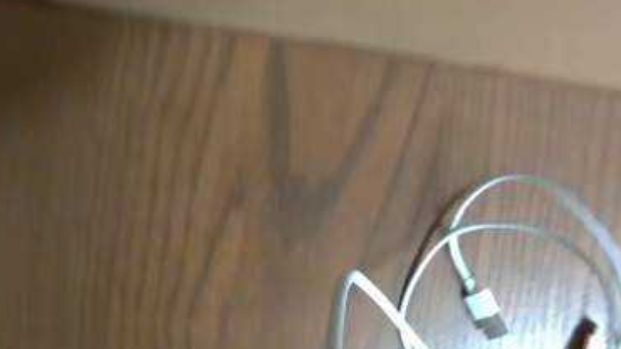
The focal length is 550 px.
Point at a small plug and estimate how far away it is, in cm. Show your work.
Pixel: (480, 301)
Endpoints: (476, 293), (495, 337)
Size in the image = √((495 − 476)² + (337 − 293)²) = 48 px
Physical size ≈ 2.7 cm
Depth = focal length × physical size ÷ size in the image = 550 × 2.7 ÷ 48 = 30.9 cm
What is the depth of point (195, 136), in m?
0.283
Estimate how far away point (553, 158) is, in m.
0.286
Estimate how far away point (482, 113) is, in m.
0.284
